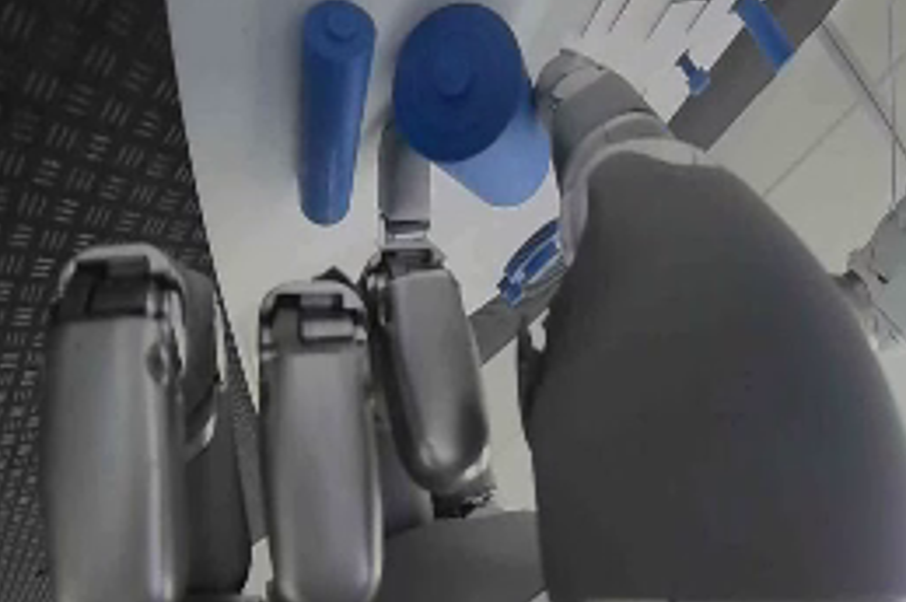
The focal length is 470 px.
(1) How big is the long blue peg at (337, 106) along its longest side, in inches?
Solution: 1.8 inches.
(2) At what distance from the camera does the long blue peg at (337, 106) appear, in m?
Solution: 0.086 metres.
